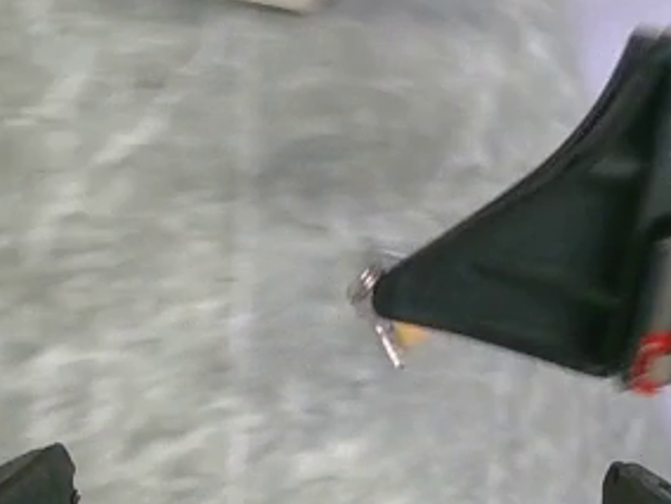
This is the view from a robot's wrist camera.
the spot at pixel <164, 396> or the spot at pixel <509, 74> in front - the spot at pixel <164, 396>
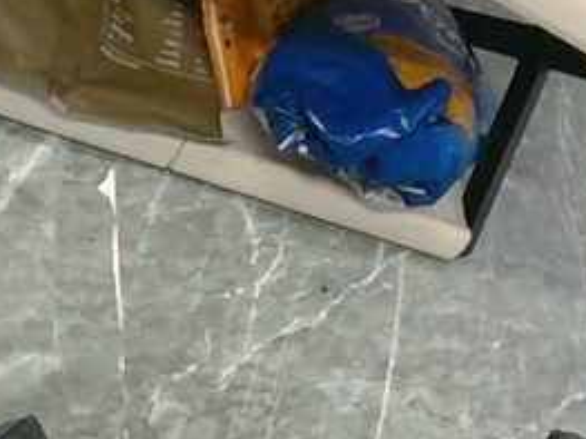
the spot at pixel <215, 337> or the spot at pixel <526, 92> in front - the spot at pixel <215, 337>
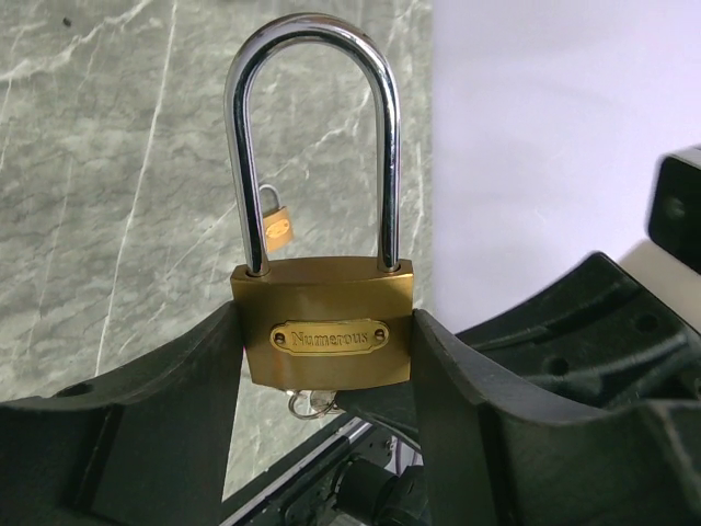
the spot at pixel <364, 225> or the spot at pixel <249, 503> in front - the spot at pixel <249, 503>
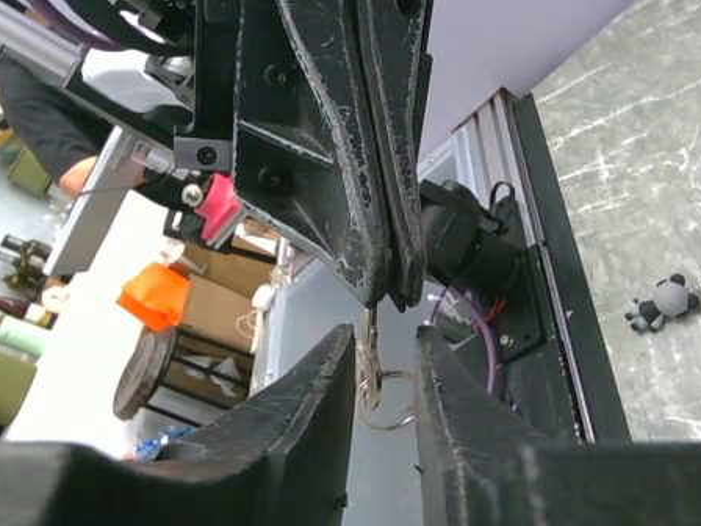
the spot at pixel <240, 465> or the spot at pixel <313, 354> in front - the spot at pixel <240, 465>
